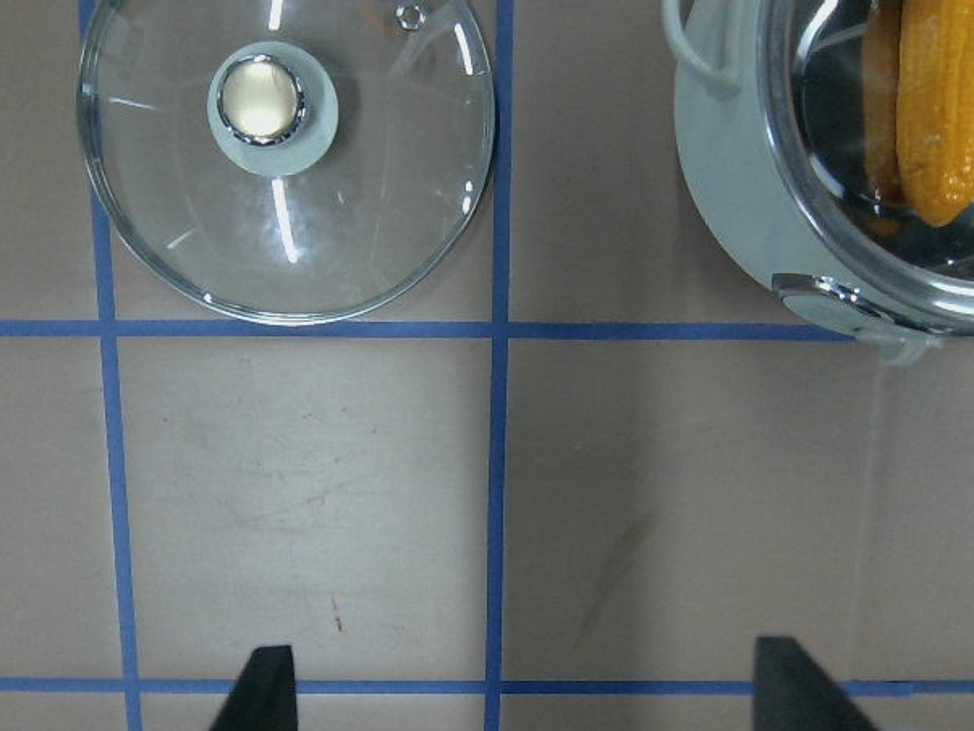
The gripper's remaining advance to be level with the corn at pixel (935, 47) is 22 centimetres.
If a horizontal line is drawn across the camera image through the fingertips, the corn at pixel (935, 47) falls above it.
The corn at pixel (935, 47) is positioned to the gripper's right.
